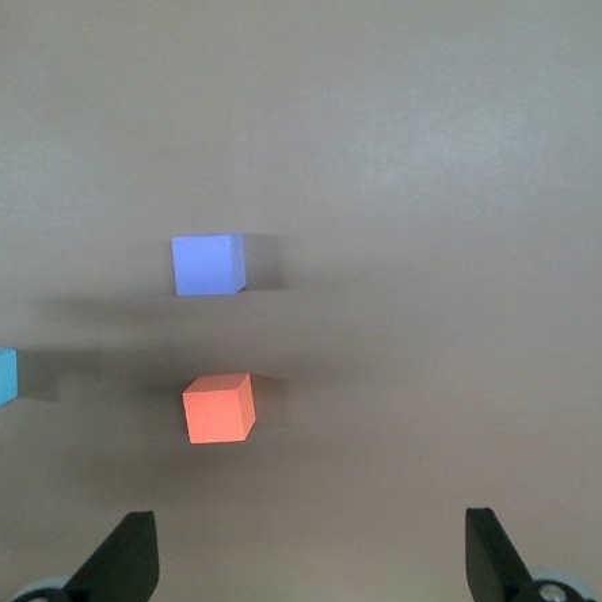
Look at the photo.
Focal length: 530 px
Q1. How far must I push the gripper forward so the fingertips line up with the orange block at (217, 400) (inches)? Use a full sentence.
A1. For the fingertips to be even with the orange block at (217, 400), the arm must advance 16.1 in.

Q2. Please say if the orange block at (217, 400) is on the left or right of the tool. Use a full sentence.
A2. Relative to the end effector, the orange block at (217, 400) falls on the left.

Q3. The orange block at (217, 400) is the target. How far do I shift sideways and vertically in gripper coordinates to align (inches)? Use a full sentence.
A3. The alignment correction needed for the orange block at (217, 400) in the end effector's frame is 5.0 in to the left and 2.7 in down.

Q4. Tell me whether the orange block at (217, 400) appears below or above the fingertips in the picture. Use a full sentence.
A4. In the picture, the orange block at (217, 400) is above the fingertips.

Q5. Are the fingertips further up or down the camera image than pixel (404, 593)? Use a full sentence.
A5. In the camera image, the fingertips appear further up.

